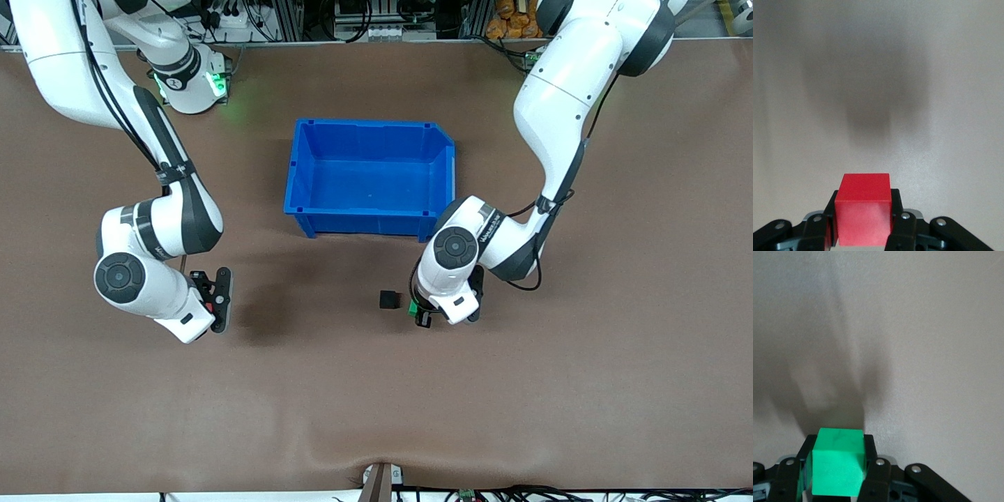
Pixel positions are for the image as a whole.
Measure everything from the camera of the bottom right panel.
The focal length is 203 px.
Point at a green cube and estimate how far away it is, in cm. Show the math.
Position in the image: (839, 467)
Edge pixels: (812, 461), (866, 463)
Size in pixels = sqrt((866 - 812)^2 + (463 - 461)^2) = 54 px
Physical size ≈ 3.4 cm
Depth = focal length * physical size / size in pixels = 203 * 3.4 / 54 = 12.8 cm
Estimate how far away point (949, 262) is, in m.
0.142
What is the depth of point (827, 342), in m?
0.152
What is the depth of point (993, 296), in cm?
14.8
